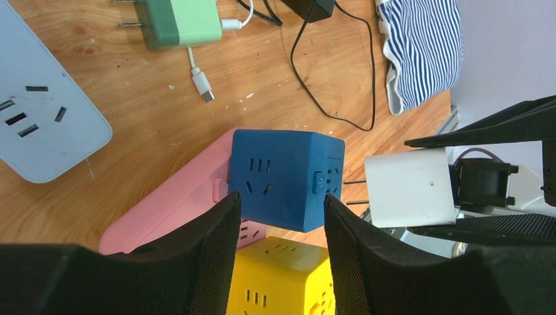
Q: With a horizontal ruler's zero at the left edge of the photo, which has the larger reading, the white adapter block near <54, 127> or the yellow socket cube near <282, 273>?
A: the yellow socket cube
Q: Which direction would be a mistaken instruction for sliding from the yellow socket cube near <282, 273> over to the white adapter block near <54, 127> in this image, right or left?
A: right
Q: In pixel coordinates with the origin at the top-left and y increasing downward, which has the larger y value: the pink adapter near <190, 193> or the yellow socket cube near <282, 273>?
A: the yellow socket cube
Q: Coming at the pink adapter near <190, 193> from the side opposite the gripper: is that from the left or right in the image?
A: left
